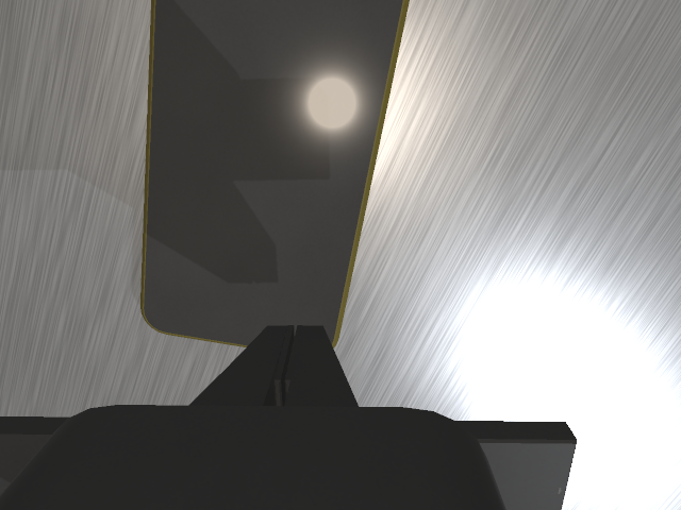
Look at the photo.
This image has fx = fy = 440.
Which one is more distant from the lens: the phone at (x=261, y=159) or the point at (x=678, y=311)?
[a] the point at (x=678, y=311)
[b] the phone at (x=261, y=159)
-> [a]
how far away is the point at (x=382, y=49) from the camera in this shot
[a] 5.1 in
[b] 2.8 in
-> [a]
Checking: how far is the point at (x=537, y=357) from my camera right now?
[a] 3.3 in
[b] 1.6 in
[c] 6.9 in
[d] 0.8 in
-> [c]
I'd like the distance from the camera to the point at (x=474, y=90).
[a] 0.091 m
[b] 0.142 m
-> [b]
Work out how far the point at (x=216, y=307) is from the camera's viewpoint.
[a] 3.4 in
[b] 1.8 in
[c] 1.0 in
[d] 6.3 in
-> [d]
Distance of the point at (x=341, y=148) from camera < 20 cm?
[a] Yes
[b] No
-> [a]
